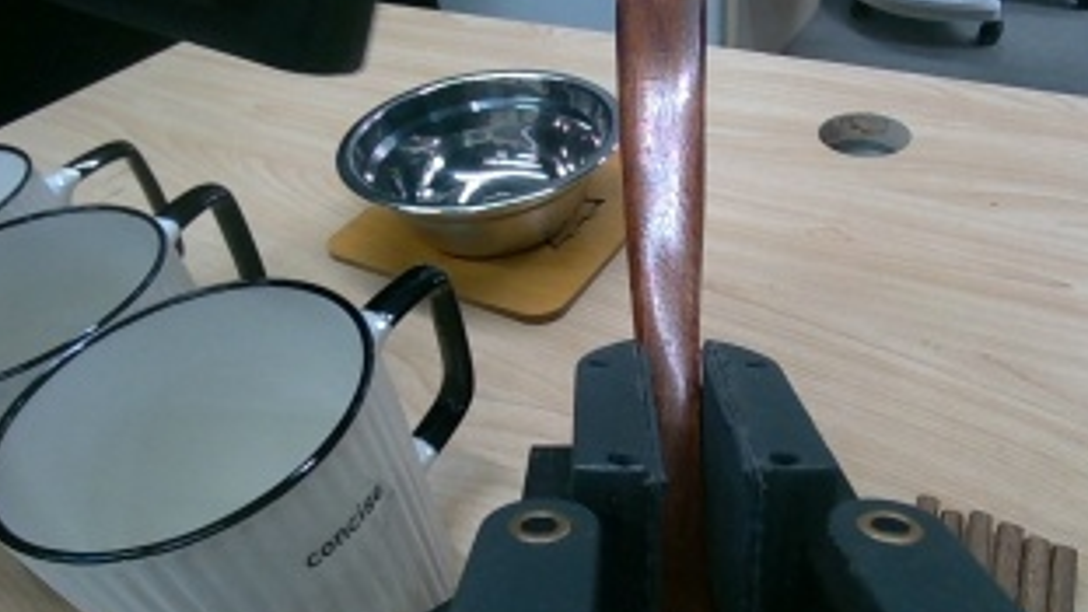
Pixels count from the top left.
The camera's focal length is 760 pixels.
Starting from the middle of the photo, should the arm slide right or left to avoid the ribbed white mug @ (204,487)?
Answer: Right
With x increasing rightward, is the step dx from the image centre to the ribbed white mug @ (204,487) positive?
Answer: No
